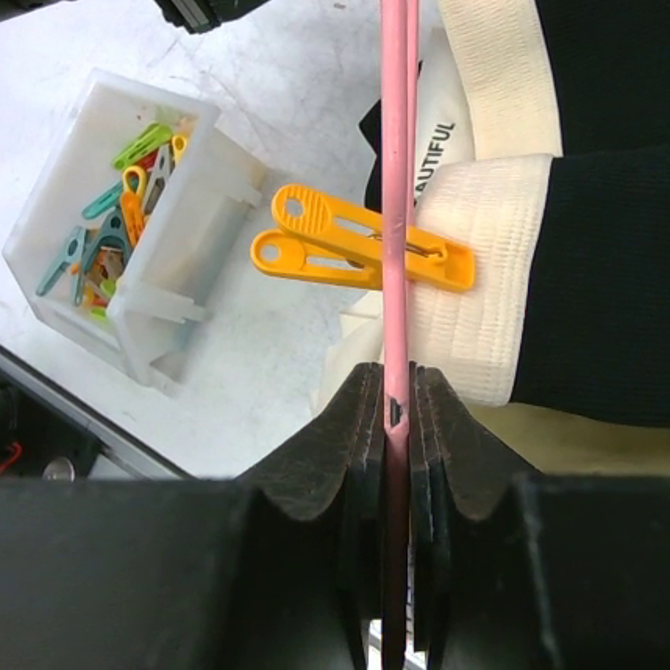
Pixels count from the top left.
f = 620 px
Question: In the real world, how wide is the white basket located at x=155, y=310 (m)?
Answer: 0.131 metres

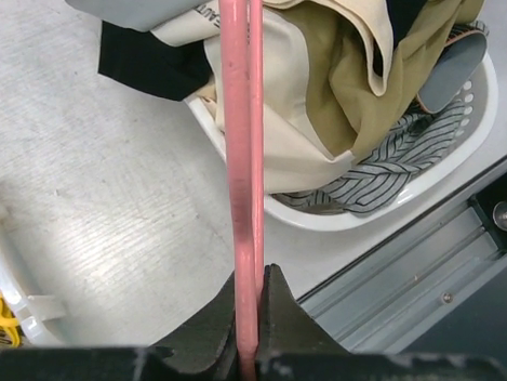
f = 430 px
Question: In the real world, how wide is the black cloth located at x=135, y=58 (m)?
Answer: 0.034 metres

